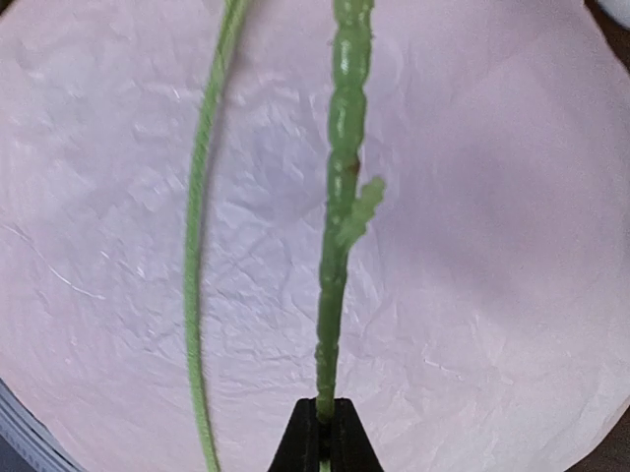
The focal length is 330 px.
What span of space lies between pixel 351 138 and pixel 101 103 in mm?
153

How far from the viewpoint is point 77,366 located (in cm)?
18.5

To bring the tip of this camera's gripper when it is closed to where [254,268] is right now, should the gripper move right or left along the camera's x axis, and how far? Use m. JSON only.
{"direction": "left", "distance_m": 0.036}

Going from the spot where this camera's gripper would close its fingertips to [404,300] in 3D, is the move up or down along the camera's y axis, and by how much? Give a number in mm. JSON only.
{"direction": "up", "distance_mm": 20}

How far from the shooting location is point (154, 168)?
16.8 centimetres

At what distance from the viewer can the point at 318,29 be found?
151 millimetres

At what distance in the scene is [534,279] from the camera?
160 mm

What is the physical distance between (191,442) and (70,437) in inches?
5.40

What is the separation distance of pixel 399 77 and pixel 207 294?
0.153 metres

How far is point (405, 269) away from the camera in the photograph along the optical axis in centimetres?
16.5

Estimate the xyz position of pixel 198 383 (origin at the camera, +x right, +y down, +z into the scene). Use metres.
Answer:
(-0.075, 0.091, 0.182)

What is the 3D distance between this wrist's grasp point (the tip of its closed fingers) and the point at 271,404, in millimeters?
105

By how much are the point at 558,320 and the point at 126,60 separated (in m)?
0.304

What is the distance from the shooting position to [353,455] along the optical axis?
6.1cm

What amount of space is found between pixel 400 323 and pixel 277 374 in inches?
2.94

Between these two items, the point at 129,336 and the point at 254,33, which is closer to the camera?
the point at 254,33

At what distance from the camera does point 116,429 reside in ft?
0.634

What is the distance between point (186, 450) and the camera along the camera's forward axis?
19.1cm

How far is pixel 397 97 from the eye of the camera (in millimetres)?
154

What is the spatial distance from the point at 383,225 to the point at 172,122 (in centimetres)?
12.6

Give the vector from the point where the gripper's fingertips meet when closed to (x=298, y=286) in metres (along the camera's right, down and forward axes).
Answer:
(-0.013, -0.027, 0.078)

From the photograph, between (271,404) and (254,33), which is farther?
(271,404)

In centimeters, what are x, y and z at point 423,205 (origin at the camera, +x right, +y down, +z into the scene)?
(5.1, -1.4, 16.0)

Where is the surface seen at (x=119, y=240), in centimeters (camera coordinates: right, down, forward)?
(-11.9, 0.4, 17.4)

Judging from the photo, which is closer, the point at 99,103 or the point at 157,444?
the point at 99,103
